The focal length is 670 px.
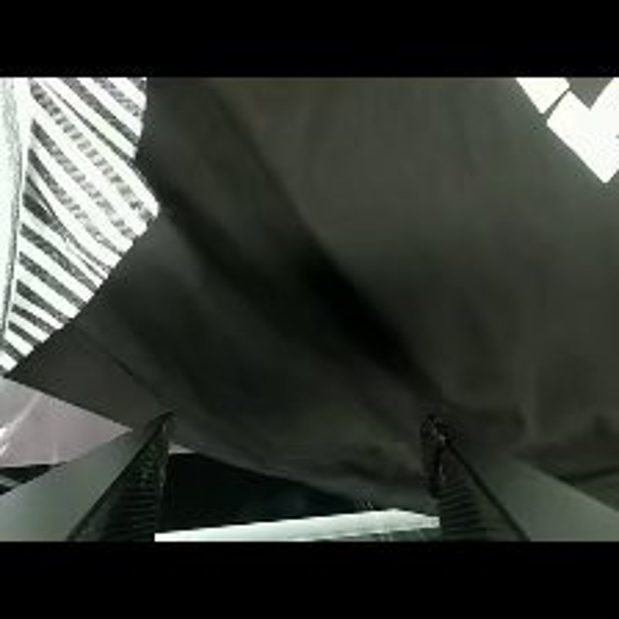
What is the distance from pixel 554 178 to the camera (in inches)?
9.58

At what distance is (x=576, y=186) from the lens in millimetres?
247
